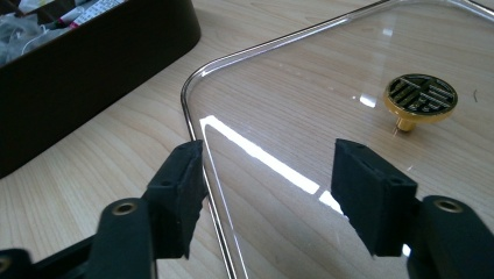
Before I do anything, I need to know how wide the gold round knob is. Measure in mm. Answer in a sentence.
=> The width of the gold round knob is 34 millimeters.
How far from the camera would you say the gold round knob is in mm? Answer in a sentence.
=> From where the picture was taken, the gold round knob is about 131 millimeters away.
